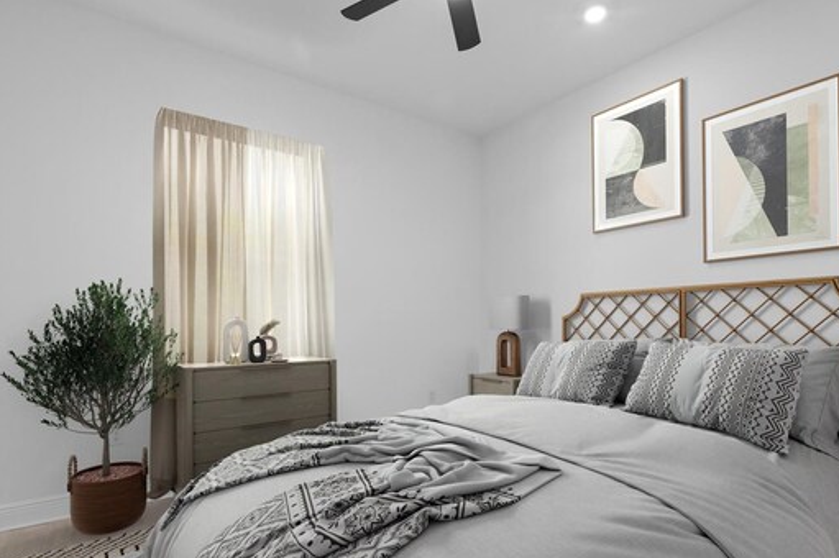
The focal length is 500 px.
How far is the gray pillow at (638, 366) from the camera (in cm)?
267.2
